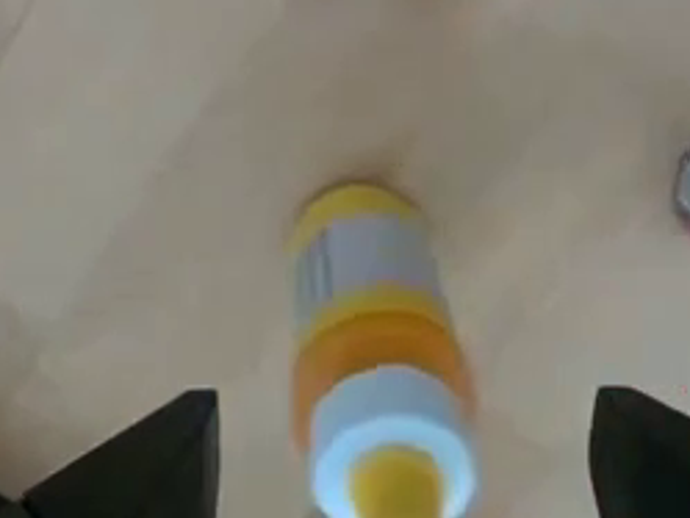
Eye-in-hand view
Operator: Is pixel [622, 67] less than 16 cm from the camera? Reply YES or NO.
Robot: NO
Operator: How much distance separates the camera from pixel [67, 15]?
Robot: Pixel [67, 15] sits about 20.2 cm away.
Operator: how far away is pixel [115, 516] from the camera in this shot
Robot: About 6.9 cm from the camera.
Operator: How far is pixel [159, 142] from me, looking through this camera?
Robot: Somewhere near 21.7 cm.
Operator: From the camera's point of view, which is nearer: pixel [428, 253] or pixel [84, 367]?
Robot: Pretty sure it's pixel [428, 253].
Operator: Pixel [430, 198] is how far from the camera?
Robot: It's about 22.8 cm away.
